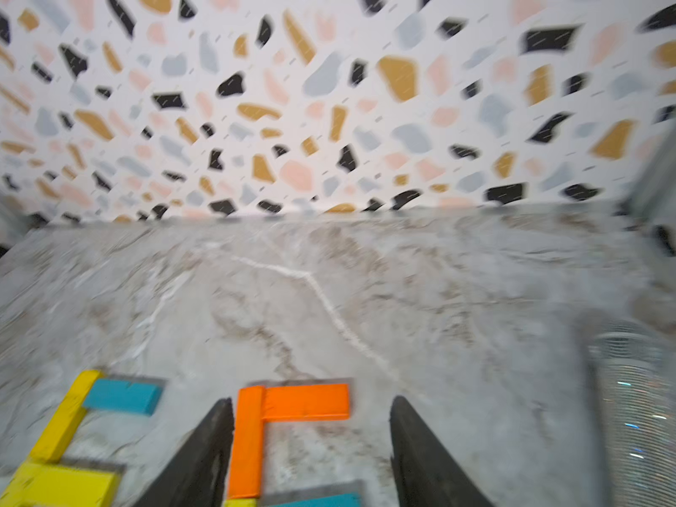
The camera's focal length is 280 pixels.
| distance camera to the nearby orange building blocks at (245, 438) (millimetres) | 272 |
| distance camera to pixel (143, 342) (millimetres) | 372 |
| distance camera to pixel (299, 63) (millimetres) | 369 |
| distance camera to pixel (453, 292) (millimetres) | 373 |
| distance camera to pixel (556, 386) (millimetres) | 294 |
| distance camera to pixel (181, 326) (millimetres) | 383 |
